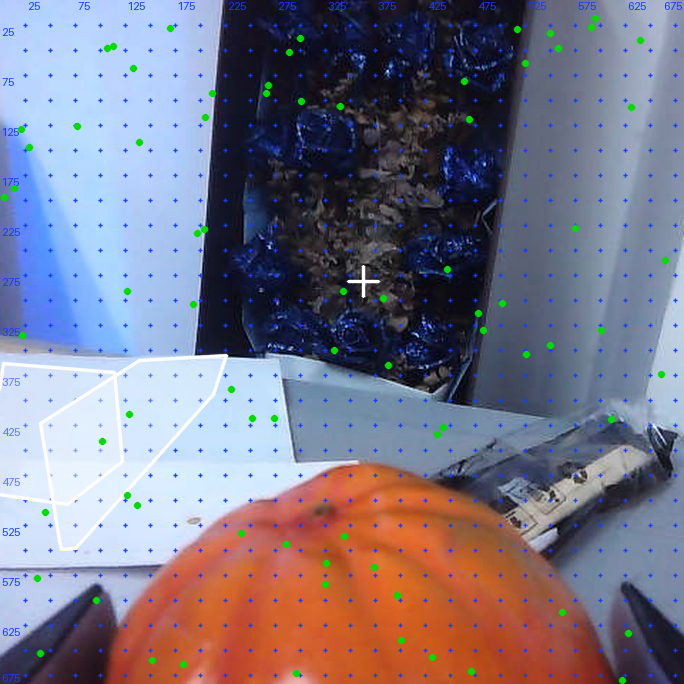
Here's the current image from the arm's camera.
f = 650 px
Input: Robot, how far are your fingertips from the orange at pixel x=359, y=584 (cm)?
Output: 2.0 centimetres
